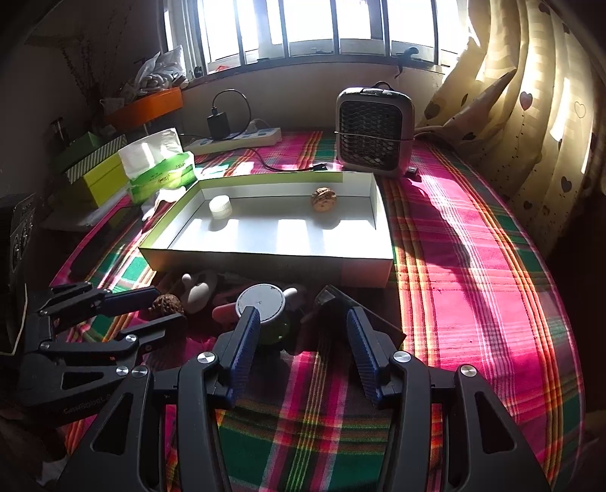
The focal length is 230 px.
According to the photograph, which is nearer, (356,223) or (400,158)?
(356,223)

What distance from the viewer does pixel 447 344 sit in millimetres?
141

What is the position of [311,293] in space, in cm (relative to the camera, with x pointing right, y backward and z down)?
(0.8, -18.1, 3.1)

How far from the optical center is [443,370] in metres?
0.071

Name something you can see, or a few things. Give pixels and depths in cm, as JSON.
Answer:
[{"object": "round-topped gadget", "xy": [261, 299], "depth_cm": 15.4}]

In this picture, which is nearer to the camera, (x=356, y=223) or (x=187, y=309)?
(x=187, y=309)

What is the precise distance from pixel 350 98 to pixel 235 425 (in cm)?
38.1

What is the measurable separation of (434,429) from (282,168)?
15.62 inches

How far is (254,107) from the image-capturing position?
0.588 m

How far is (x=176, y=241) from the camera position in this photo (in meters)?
0.257

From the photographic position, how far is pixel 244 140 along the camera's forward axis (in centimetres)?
48.7

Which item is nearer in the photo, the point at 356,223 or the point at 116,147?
the point at 356,223

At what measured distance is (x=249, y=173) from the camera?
1.227 feet

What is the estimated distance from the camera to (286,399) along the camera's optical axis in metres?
0.130

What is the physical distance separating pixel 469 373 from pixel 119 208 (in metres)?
0.554

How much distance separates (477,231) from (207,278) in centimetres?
30.0

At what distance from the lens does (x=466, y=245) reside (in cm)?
21.1

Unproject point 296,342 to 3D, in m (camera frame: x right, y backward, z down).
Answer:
(-0.003, -0.161, 0.064)
